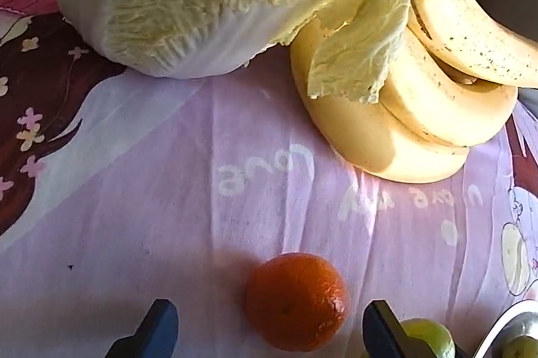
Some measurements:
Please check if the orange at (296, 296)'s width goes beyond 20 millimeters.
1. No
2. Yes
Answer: 2. Yes
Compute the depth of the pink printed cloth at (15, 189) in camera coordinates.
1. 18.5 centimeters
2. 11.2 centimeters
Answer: 2. 11.2 centimeters
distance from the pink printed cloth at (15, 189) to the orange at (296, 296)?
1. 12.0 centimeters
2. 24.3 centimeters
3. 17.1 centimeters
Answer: 1. 12.0 centimeters
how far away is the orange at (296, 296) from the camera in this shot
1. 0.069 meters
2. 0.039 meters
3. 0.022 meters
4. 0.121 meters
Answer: 4. 0.121 meters
